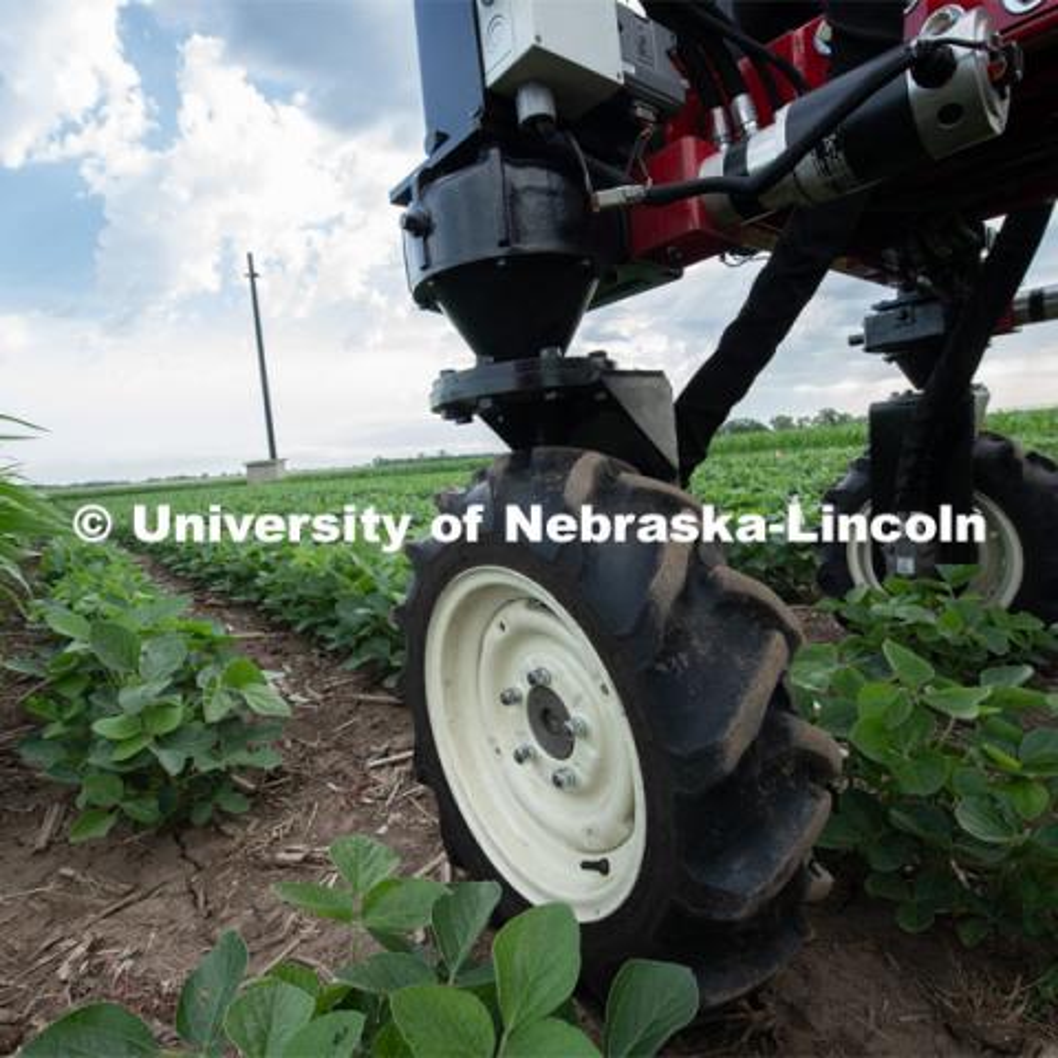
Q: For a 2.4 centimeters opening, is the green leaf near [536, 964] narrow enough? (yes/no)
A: no
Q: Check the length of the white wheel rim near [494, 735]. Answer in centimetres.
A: 37.1 centimeters
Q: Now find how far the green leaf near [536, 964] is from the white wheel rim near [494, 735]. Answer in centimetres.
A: 44.4 centimeters
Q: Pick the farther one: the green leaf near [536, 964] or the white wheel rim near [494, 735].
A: the white wheel rim
